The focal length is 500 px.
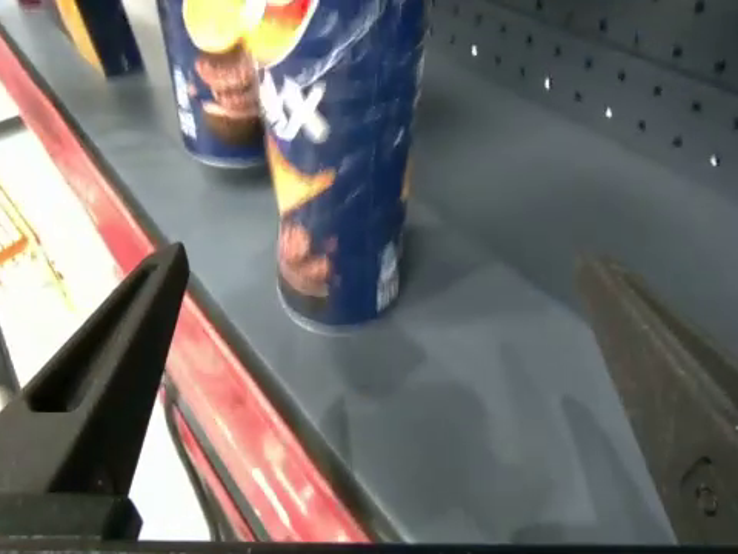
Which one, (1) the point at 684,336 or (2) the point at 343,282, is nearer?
(1) the point at 684,336

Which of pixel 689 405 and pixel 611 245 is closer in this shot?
pixel 689 405

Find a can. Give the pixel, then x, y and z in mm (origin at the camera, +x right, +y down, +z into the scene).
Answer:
[343, 170], at (-10, -41, 190)

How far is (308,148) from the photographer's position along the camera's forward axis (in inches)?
7.29

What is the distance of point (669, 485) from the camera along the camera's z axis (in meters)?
0.089

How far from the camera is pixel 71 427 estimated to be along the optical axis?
0.234ft

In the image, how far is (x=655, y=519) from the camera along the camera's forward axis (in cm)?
20.1

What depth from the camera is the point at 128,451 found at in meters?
0.087

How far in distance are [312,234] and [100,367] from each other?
0.136 meters

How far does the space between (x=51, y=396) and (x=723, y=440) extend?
10.4cm

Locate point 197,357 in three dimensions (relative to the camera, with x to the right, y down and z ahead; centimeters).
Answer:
(-9.4, 4.4, 27.0)

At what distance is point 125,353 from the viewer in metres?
0.086

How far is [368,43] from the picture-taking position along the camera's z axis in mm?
159

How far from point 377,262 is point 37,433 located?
17.1 cm

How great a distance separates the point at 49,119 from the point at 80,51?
90 millimetres

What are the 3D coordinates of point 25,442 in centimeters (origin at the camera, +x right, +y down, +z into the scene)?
(-4.9, 2.3, 6.8)

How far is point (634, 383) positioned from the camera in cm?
10.0
